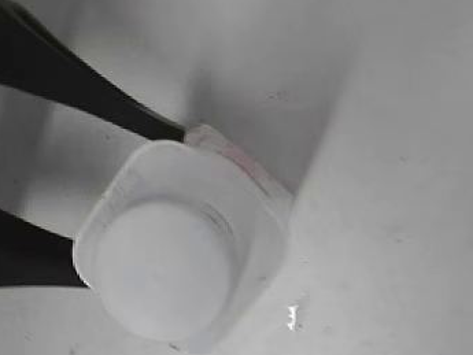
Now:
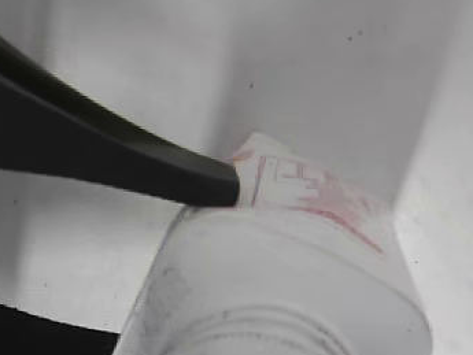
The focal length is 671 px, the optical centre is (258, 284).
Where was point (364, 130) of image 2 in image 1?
[283, 148]
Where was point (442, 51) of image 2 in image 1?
[340, 99]
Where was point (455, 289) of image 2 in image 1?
[339, 273]
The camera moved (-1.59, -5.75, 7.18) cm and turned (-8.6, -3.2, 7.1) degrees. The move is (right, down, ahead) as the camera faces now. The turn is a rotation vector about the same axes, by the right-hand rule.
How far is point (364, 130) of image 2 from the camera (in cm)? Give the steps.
In image 1: (283, 148)
Lens distortion: small
Corrected for the turn = (283, 148) rotated by (8.6, 3.2, -7.1) degrees = (298, 34)
Parallax in y = 34 - 130 = -96 px
Pixels from centre = 34 - 284 = -250 px
Depth = (focal length * move down - pixels from centre * move ahead) / parallax = (671 * (-5.75) - (-250) * 7.18) / (-96) = (-3858.25 - (-1795)) / (-96) = -2063.25 / (-96) = 21.5 cm
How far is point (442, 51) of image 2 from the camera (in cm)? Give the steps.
In image 1: (340, 99)
Lens distortion: small
Corrected for the turn = (340, 99) rotated by (8.6, 3.2, -7.1) degrees = (352, -29)
Parallax in x = 352 - 442 = -90 px
Pixels from centre = 352 - 258 = 94 px
Depth = (focal length * move right - pixels from centre * move ahead) / parallax = (671 * (-1.59) - 94 * 7.18) / (-90) = (-1066.89 - 674.92) / (-90) = -1741.81 / (-90) = 19.4 cm
